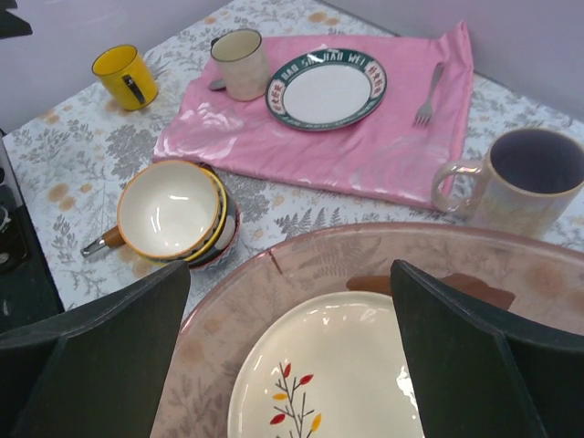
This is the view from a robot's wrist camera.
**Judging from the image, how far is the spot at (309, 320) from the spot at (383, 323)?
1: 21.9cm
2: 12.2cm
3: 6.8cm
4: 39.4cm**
3

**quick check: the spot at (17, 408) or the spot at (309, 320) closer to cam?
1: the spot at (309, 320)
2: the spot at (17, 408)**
2

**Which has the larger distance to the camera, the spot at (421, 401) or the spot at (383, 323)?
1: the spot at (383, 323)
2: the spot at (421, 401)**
1

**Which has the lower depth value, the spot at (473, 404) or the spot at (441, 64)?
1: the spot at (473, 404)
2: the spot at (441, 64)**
1

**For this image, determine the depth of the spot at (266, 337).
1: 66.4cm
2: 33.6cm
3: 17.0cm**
2

